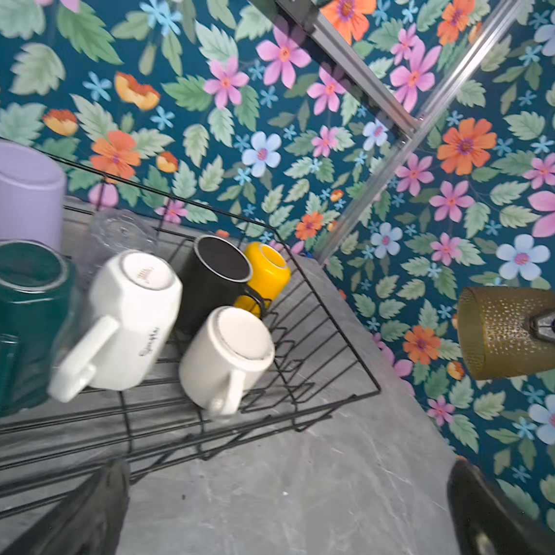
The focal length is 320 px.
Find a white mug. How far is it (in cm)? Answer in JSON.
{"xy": [134, 295], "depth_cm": 26.4}
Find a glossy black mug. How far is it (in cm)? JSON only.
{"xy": [215, 275], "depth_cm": 37.3}
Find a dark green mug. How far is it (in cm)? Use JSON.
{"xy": [8, 297], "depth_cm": 20.3}
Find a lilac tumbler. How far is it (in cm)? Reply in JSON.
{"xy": [15, 182], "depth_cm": 24.5}
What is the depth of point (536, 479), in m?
0.62
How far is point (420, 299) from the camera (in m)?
0.80
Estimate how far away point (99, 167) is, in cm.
52.7
